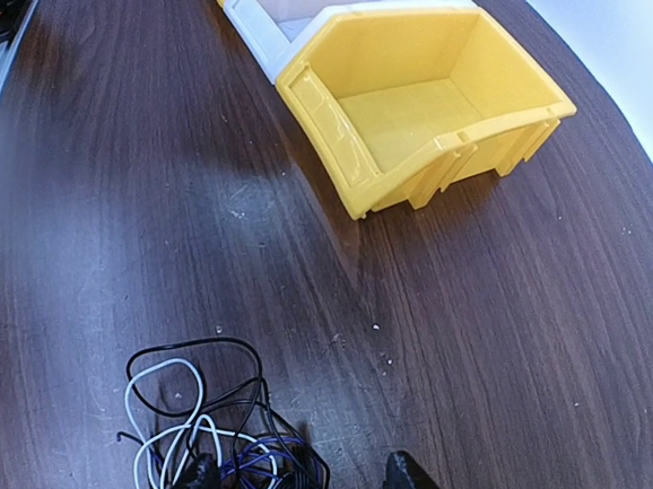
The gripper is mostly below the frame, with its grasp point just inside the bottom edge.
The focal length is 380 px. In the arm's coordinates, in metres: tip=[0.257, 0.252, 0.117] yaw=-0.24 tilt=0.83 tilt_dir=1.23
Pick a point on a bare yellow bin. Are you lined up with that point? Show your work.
Bare yellow bin: pixel (412, 102)
Spot straight below the gripper: (284, 451)
Error right in the image ≈ 0.106 m
Error up in the image ≈ 0.251 m
Image right, in the arm's axes = (cos(yaw), sin(yaw)) = (cos(-0.24), sin(-0.24)) = (0.971, -0.238)
Image up, in the arm's axes = (-sin(yaw), cos(yaw)) = (0.238, 0.971)
Move = error right · image right + error up · image up = 0.106 · (0.971, -0.238) + 0.251 · (0.238, 0.971) = (0.163, 0.218) m
New position = tip + move = (0.257, 0.252) + (0.163, 0.218) = (0.420, 0.470) m
Distance to move = √(0.163² + 0.218²) = 0.272 m
Lined up (within 0.02 m)? 0.272 ≥ 0.02, so no
